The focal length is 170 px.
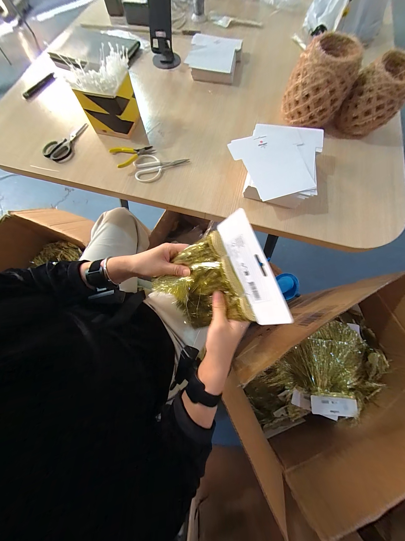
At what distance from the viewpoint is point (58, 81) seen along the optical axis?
1.993 feet

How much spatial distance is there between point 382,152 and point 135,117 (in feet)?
2.31

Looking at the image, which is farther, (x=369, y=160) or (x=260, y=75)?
(x=260, y=75)

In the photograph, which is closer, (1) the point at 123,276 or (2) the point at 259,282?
(2) the point at 259,282

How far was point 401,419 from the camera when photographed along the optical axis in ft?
1.72

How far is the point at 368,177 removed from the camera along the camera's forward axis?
0.47 m

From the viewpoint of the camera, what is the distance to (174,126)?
1.686 feet

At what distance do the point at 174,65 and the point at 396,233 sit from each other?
2.813 feet

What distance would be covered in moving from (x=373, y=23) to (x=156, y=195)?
0.98 m

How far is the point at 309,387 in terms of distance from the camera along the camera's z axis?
62.2cm

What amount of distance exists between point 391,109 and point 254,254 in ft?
1.88

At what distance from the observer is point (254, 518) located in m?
0.53

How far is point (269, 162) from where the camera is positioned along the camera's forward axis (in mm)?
423

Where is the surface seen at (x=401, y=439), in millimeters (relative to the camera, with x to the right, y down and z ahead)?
(554, 469, 483)

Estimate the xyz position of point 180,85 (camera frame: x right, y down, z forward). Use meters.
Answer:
(-0.074, -0.621, 0.584)

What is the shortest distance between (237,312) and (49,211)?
3.762 feet

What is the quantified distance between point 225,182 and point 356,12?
0.80 m

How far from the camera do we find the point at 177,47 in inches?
25.54

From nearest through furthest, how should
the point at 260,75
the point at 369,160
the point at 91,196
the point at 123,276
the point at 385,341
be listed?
the point at 123,276 → the point at 369,160 → the point at 260,75 → the point at 385,341 → the point at 91,196

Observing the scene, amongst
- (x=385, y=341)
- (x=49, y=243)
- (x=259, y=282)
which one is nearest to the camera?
(x=259, y=282)

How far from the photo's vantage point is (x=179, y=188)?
445 millimetres

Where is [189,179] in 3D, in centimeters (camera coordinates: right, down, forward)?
(-3.5, -24.0, 45.8)
